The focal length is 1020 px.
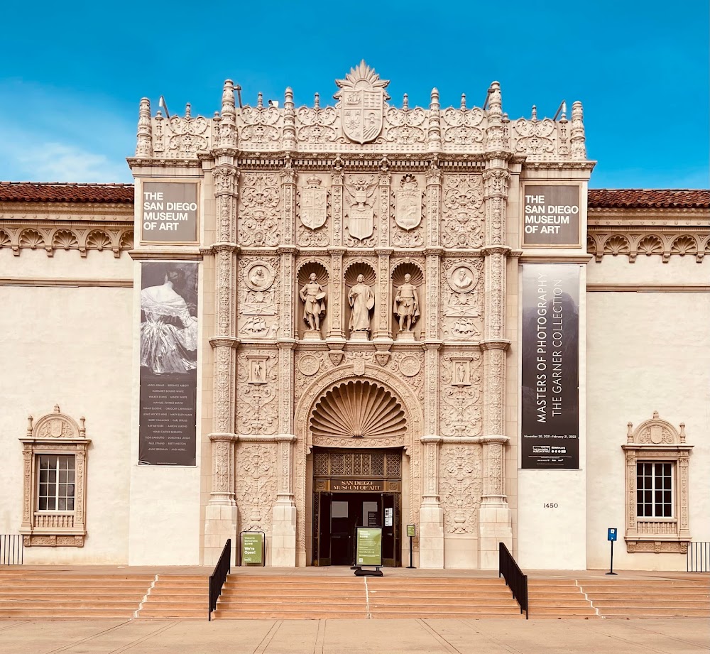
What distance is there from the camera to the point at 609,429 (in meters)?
29.8

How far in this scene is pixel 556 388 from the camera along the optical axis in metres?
28.6

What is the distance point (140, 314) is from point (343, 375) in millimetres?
5979

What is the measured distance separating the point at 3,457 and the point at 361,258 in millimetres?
11719

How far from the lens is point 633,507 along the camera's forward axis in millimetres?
29406

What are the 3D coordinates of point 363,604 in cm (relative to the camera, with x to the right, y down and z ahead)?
(20, 611, 2252)

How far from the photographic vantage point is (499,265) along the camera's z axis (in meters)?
28.6

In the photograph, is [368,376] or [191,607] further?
[368,376]

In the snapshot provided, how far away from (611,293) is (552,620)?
11.8 m

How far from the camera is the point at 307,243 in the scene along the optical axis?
29.0m

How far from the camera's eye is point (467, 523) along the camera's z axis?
2814 cm

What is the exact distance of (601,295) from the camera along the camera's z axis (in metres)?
30.2

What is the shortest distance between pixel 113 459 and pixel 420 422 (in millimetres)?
8856

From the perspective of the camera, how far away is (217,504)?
27812 mm

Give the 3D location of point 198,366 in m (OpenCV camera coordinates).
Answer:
(-4.39, 1.10, 28.67)

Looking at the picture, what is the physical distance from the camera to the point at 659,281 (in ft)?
99.2

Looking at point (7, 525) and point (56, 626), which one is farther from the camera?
point (7, 525)

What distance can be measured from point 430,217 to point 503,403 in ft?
18.4

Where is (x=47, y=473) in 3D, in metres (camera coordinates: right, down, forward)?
(-8.85, 4.23, 29.41)

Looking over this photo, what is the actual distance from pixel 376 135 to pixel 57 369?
11408 mm
